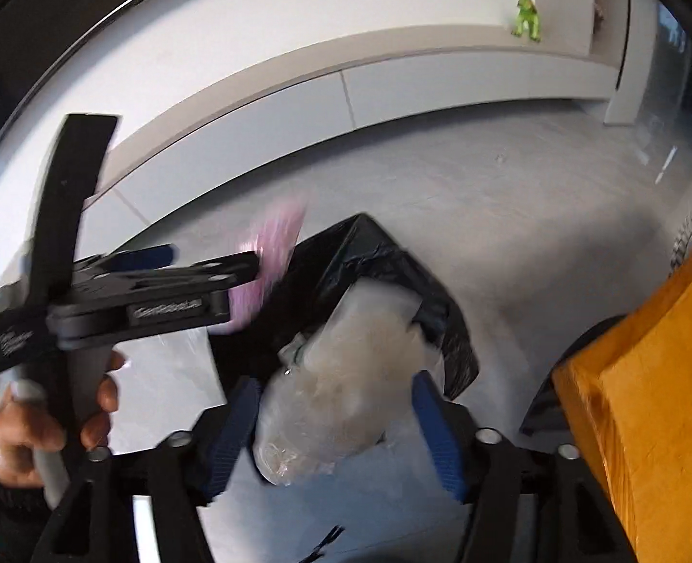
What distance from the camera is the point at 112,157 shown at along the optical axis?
648 millimetres

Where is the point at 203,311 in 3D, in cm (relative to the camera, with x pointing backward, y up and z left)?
(-10.5, -1.1, 5.5)

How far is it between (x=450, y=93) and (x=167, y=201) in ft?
2.787

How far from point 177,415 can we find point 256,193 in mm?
710

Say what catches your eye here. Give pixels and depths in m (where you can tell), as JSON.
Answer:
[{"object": "pink-filled plastic bag", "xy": [272, 250]}, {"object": "green toy dinosaur", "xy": [527, 11]}, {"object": "counter", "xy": [647, 414]}, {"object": "black trash bag", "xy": [382, 264], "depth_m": 0.460}]

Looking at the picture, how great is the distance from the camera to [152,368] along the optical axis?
69.9 centimetres

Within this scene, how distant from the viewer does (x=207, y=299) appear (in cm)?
10.6

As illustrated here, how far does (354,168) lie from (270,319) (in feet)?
1.868

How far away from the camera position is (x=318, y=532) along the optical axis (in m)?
0.425

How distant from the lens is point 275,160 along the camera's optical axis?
98.2cm

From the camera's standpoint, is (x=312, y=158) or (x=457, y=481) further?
(x=312, y=158)

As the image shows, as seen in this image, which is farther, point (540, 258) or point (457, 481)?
point (540, 258)

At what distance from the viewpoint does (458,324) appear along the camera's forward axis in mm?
342

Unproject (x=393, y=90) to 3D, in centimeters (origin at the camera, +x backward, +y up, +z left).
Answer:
(-64.6, 49.4, -12.6)

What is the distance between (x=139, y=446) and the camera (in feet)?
1.933

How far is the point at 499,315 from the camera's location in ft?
1.876

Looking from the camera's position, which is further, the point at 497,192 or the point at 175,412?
the point at 497,192

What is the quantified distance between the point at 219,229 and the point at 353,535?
0.900m
